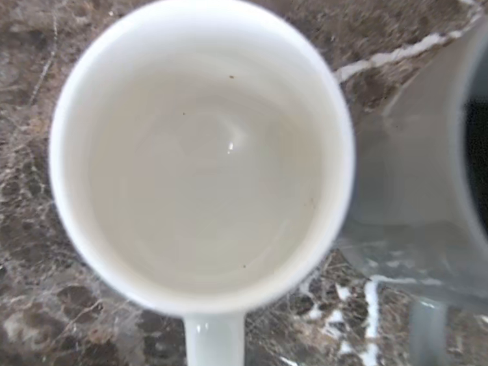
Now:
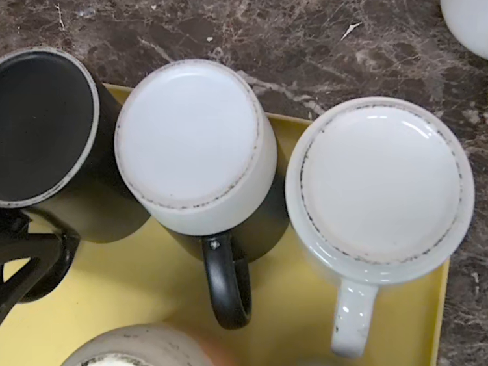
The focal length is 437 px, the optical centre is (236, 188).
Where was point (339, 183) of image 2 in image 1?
out of view
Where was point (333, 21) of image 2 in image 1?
out of view
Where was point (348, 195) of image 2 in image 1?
out of view
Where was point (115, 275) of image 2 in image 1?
out of view
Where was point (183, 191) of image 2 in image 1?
out of view
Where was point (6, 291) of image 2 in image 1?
out of view
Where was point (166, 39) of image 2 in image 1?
out of view
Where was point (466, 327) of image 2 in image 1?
out of view
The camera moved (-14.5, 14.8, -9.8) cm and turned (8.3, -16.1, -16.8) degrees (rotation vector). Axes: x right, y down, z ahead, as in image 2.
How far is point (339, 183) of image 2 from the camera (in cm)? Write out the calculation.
Same point in image 1: out of view, so can't triangulate
Depth by eye ≈ 19.6 cm
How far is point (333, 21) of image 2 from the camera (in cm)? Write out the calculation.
Same point in image 1: out of view, so can't triangulate
Depth by eye ≈ 31.2 cm
